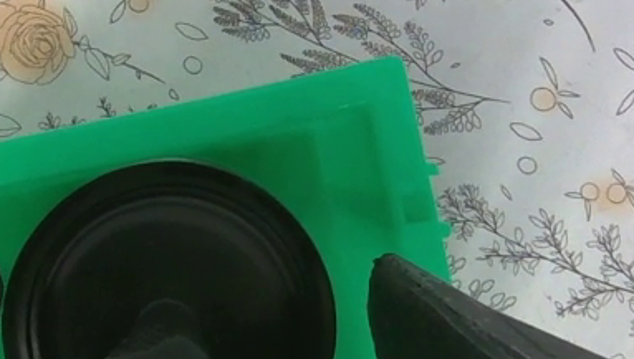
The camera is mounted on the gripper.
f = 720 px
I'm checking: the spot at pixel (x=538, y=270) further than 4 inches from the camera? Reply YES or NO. YES
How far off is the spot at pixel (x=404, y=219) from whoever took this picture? 6.7 inches
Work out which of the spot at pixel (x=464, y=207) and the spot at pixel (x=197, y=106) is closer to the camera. the spot at pixel (x=197, y=106)
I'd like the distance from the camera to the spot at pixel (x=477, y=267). 10.0 inches
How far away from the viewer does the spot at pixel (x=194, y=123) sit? 6.4 inches
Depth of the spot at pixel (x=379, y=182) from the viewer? 6.8 inches
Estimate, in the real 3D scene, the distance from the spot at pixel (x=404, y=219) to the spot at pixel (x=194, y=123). 2.1 inches
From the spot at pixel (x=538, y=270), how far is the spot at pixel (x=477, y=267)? 0.8 inches
